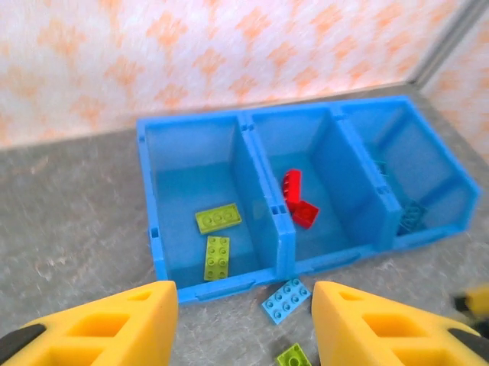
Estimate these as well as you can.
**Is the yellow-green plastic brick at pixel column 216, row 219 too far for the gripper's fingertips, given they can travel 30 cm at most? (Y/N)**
Y

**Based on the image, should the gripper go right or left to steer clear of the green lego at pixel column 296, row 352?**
left

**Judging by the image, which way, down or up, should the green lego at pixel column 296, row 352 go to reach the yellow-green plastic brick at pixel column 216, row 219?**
up

